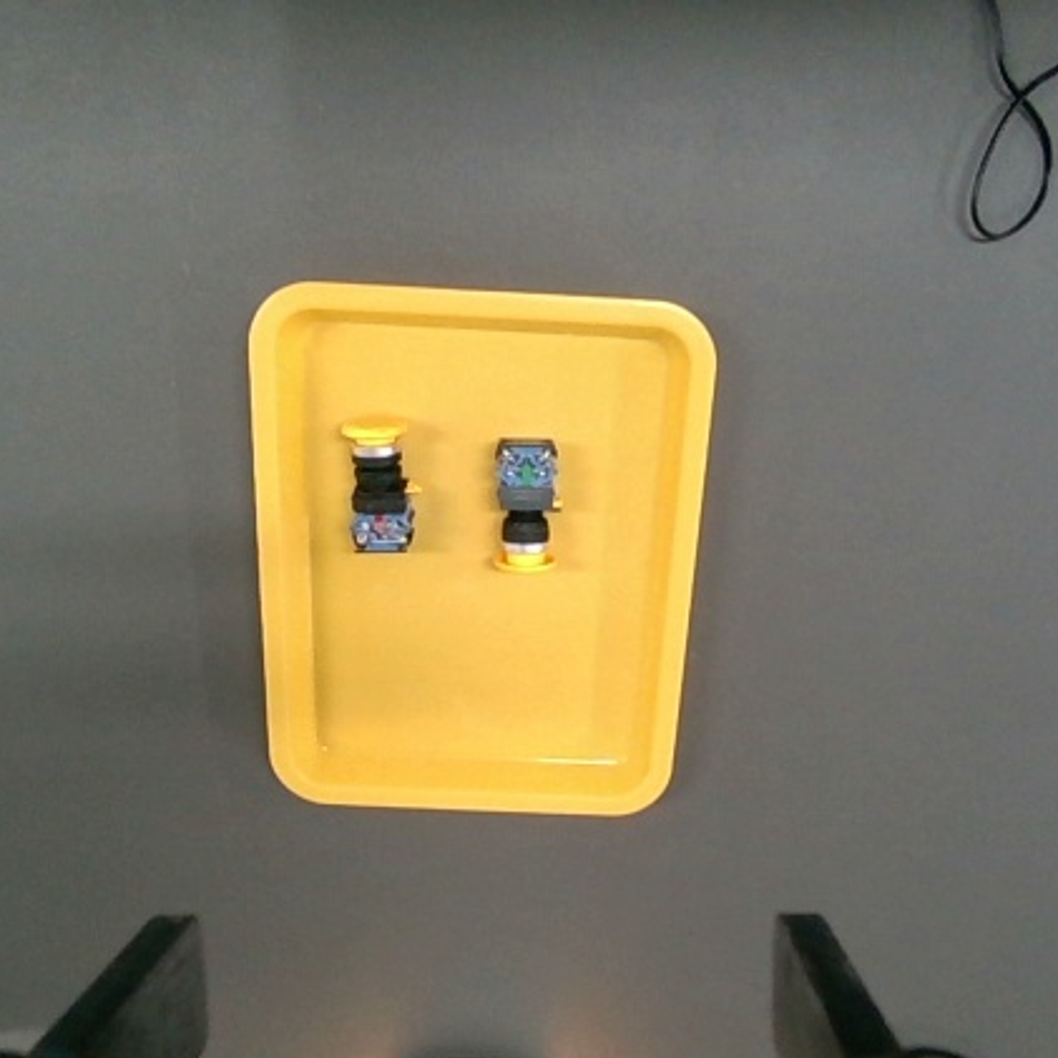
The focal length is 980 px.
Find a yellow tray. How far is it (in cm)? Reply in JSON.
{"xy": [436, 679], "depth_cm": 65.3}
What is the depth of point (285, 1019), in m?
0.754
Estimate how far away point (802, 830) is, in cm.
69.6
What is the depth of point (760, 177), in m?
0.549
